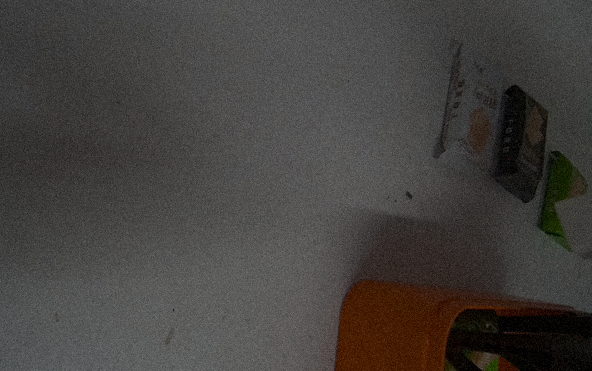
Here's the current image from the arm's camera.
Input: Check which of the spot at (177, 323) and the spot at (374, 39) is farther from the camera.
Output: the spot at (374, 39)
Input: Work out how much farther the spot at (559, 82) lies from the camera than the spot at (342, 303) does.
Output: around 20.4cm
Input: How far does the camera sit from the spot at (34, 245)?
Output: around 12.7cm
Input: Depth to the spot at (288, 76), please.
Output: around 21.5cm
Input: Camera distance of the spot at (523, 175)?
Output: around 35.1cm
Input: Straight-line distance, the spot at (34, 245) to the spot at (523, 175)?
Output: around 35.8cm
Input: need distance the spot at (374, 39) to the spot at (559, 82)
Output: around 26.7cm
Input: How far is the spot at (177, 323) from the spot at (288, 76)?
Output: around 13.6cm
